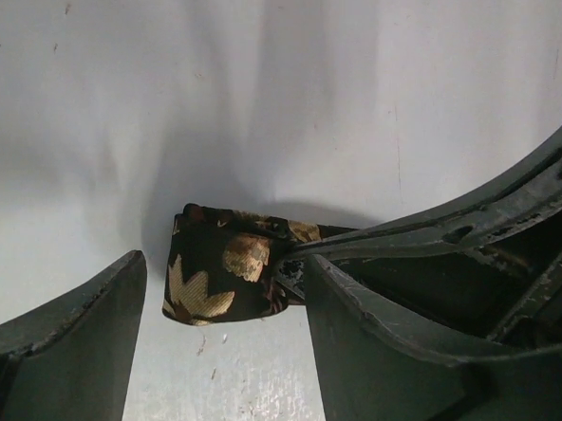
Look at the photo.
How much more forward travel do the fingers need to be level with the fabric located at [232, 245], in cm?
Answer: 1.0
